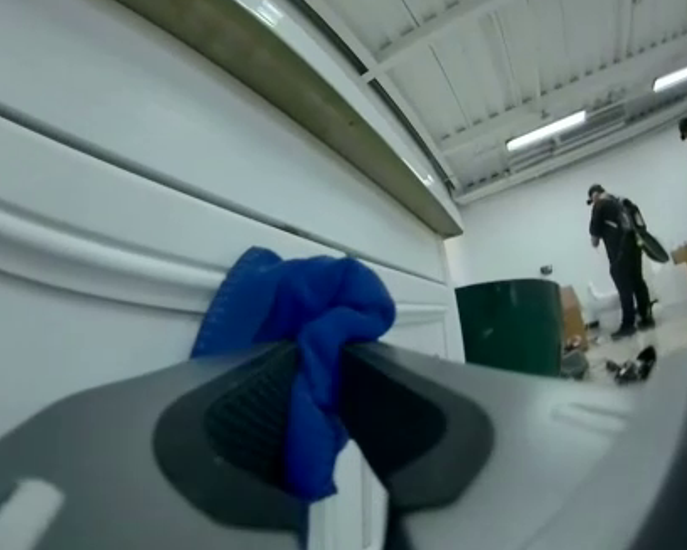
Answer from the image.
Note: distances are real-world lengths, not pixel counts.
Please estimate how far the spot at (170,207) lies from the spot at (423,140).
132.3 inches.
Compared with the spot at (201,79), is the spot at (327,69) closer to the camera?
Nope.
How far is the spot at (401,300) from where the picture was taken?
9.6 inches.
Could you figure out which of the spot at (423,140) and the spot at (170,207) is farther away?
The spot at (423,140).
